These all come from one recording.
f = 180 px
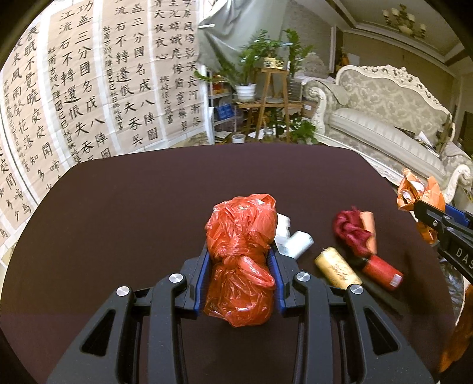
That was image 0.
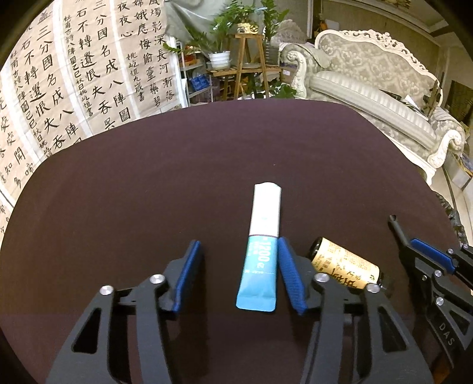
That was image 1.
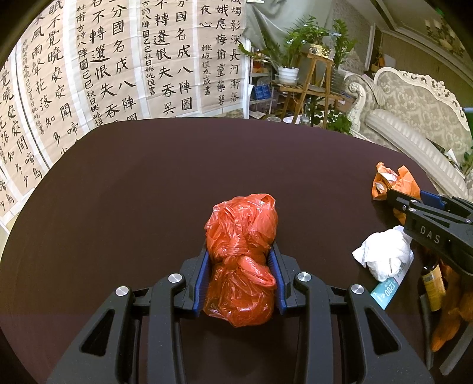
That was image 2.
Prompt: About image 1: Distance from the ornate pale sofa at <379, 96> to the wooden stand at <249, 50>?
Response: 111.3 cm

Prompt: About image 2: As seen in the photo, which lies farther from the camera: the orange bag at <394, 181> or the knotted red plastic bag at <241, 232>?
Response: The orange bag

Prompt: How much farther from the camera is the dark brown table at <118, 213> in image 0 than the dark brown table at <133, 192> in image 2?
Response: 5.2 cm

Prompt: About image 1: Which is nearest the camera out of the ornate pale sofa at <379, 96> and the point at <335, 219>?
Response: The point at <335, 219>

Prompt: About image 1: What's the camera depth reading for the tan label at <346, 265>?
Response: 9.0 cm

